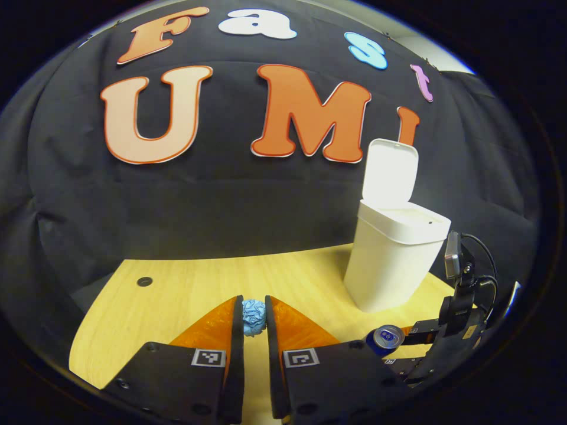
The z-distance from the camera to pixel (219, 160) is 421 millimetres.
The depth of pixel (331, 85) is 404 millimetres.
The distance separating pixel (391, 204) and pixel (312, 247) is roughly 341 millimetres.
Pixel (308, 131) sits 459 millimetres from the camera.
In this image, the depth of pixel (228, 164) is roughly 435 millimetres.
